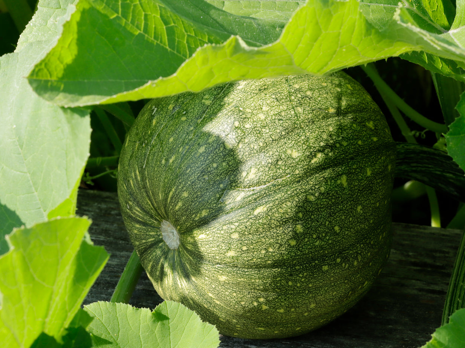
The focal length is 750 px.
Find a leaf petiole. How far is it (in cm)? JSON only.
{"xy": [401, 103], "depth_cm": 75.2}
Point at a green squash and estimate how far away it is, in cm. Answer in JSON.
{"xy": [260, 200], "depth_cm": 56.4}
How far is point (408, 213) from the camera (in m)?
0.907
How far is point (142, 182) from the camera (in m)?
0.615
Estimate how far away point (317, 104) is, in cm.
58.2
